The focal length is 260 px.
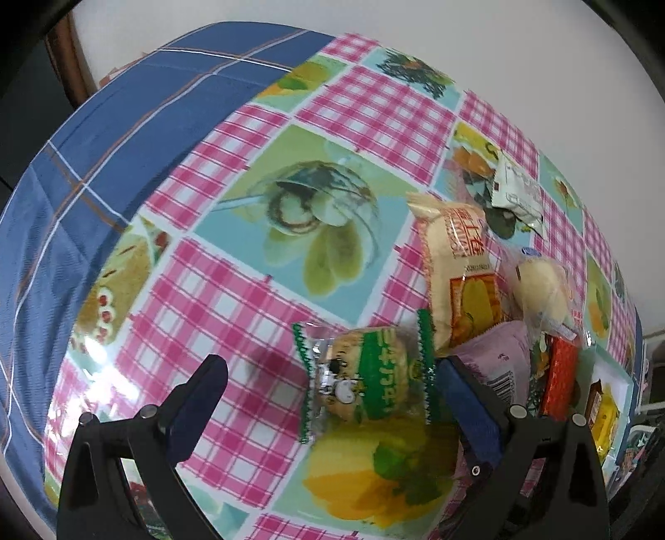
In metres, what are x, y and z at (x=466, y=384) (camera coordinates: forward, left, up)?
(0.082, -0.051, -0.037)

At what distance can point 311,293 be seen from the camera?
14.0 cm

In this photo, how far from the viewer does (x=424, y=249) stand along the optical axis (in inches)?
5.81

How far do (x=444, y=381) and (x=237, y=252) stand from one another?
126 millimetres

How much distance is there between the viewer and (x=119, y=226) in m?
0.13

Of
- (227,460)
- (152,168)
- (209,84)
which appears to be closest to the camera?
(227,460)

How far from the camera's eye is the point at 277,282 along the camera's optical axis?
5.45 inches

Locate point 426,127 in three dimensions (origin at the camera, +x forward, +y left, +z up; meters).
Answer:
(0.190, -0.087, 0.145)

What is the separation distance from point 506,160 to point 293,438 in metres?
0.28

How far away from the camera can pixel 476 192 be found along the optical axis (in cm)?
18.2

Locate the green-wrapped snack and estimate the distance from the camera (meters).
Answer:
(366, 381), 0.113 meters

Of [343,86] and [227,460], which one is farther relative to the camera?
[343,86]

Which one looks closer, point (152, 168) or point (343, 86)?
point (152, 168)

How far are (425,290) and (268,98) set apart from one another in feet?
0.66

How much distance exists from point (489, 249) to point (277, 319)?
0.17m

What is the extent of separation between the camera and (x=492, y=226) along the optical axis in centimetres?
17.8

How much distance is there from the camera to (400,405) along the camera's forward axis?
113 mm

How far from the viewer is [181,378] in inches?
4.52
